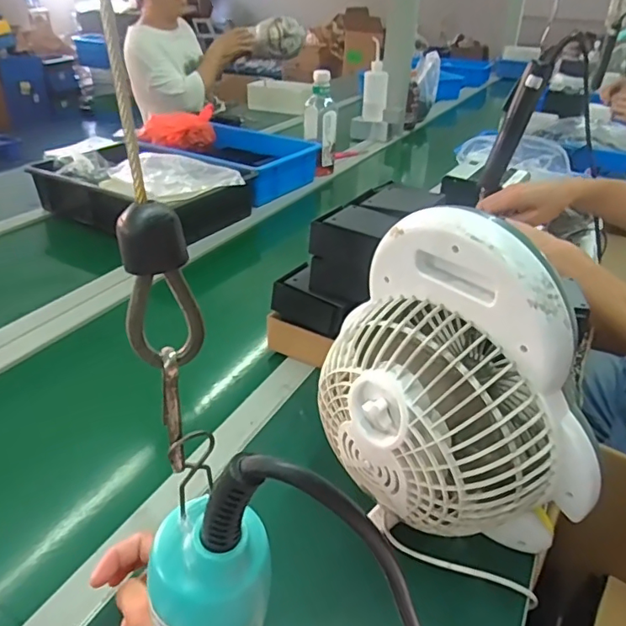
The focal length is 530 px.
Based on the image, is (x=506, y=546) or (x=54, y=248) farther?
(x=54, y=248)

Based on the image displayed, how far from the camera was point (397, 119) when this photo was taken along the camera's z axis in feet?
5.77

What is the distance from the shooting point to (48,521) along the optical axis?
829mm

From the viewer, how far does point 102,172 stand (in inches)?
44.67

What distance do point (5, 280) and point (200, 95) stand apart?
50.85 inches

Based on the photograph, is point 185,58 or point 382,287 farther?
point 185,58

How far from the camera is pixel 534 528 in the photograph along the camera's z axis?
472mm

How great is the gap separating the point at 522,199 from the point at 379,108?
0.99m

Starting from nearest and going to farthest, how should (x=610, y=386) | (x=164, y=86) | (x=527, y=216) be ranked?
(x=527, y=216), (x=610, y=386), (x=164, y=86)

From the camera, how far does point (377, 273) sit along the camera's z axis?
457 millimetres

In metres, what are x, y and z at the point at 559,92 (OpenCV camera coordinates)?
(0.847, -0.760, 1.828)

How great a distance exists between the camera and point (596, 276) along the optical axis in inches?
26.15

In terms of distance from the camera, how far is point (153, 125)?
1.31 metres

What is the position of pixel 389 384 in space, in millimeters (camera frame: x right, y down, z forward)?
(56, 52, 389)

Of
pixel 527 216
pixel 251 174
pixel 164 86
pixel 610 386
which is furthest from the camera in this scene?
pixel 164 86

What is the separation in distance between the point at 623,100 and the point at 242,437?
1.65 metres

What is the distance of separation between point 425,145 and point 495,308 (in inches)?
74.60

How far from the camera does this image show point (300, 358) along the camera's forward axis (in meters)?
0.70

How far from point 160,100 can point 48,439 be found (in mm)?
1700

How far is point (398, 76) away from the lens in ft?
5.57

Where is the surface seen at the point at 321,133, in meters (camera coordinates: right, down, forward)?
(0.023, -0.461, 1.363)

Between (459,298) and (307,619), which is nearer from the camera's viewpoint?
(459,298)

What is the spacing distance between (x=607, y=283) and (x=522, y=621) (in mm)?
412
